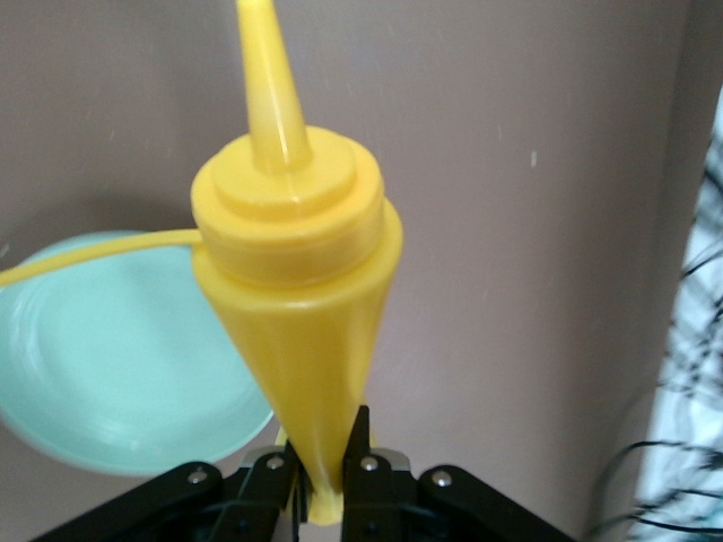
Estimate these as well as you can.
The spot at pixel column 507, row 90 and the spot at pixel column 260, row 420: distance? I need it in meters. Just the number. 0.310
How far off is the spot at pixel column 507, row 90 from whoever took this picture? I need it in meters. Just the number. 0.304
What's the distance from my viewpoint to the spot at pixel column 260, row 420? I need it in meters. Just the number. 0.349
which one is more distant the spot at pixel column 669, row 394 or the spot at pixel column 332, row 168 spot at pixel column 669, row 394
